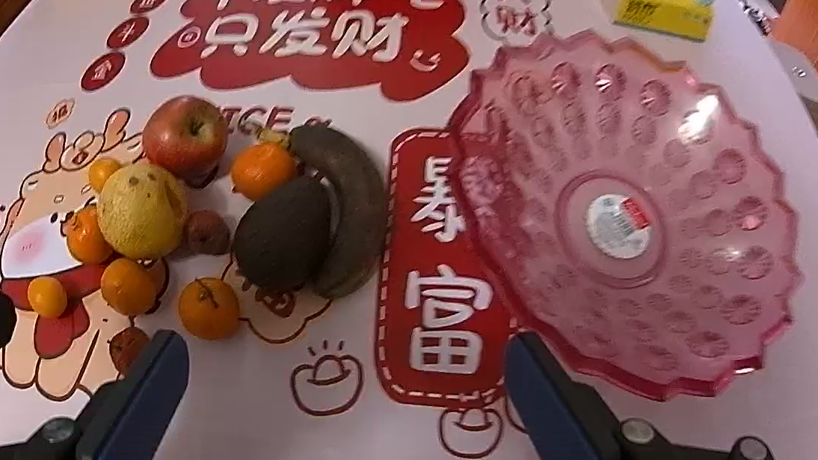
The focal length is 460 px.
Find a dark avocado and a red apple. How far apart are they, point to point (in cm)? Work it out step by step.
Dark avocado: at (283, 237), depth ≈ 26.4 cm
Red apple: at (187, 129), depth ≈ 31.0 cm
Difference across the image ≈ 10.6 cm
Depth difference = 31.0 - 26.4 = 4.6 cm
Straight-line distance = √(difference across the image² + depth difference²) = √(10.6² + 4.6²) = 11.6 cm
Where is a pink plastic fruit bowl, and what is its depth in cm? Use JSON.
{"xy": [627, 213], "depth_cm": 29.3}
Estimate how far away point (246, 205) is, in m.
0.331
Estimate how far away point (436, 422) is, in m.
0.244
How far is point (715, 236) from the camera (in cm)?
25.6
